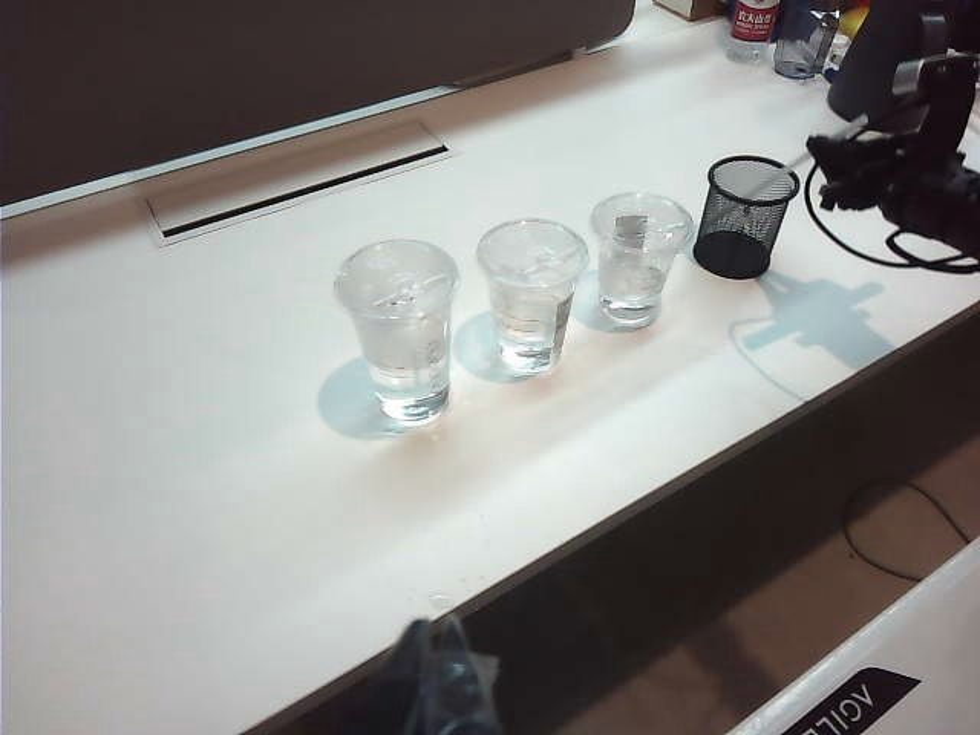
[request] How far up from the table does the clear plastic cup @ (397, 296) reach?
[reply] ~15.0 cm
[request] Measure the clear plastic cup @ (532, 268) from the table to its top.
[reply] ~12.7 cm
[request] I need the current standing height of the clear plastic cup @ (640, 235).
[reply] ~10.9 cm
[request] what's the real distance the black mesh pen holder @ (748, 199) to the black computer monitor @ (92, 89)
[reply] ~72.5 cm
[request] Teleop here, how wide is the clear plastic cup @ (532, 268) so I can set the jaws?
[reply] ~7.6 cm
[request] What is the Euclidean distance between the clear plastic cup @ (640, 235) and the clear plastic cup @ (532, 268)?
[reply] ~12.2 cm
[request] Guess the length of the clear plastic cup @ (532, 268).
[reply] ~13.9 cm
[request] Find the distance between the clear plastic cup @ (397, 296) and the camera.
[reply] ~53.2 cm
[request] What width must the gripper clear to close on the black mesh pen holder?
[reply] ~7.9 cm
